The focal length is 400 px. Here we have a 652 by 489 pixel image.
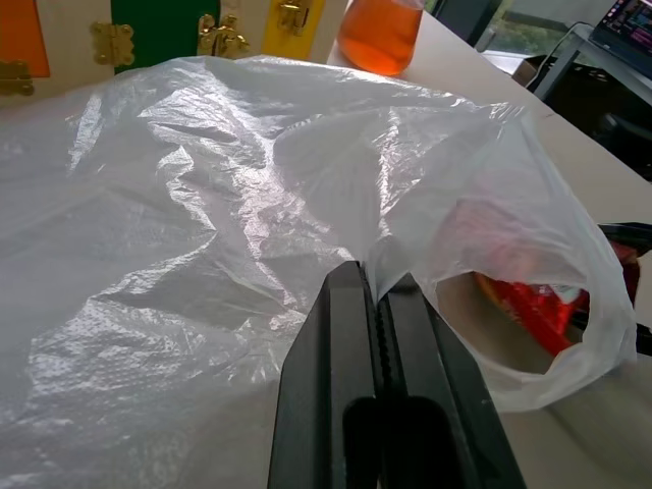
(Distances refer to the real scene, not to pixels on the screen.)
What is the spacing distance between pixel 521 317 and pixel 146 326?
19.2 centimetres

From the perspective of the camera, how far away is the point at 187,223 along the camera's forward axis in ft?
0.403

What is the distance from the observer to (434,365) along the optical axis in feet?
0.212

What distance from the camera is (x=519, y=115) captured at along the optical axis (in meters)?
0.135

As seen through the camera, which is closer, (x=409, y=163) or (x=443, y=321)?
(x=443, y=321)

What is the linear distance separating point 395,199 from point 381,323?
0.146 feet

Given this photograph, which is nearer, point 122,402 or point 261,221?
point 122,402

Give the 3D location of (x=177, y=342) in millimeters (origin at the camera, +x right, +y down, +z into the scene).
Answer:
(-35, 23, 95)

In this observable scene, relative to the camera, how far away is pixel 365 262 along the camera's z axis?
88 millimetres

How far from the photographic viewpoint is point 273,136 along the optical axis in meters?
0.150

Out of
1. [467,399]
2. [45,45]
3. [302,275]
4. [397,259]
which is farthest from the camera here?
[45,45]

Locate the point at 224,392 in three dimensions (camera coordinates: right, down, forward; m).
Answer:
(-0.022, 0.032, 0.088)

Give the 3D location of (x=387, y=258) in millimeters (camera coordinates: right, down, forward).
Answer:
(13, 3, 85)

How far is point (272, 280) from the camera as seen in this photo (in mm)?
116

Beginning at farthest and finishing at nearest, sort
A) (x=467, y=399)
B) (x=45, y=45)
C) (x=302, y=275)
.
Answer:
(x=45, y=45) > (x=302, y=275) > (x=467, y=399)

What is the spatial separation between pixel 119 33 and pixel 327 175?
14.2 centimetres

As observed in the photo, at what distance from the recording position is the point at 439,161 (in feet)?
0.381

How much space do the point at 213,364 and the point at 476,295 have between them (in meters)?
0.179

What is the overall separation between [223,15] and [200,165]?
12.6 centimetres

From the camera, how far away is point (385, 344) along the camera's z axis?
0.069m

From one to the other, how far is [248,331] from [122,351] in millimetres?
29

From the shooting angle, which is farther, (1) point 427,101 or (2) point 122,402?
(1) point 427,101

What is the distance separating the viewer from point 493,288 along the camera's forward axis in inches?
8.55
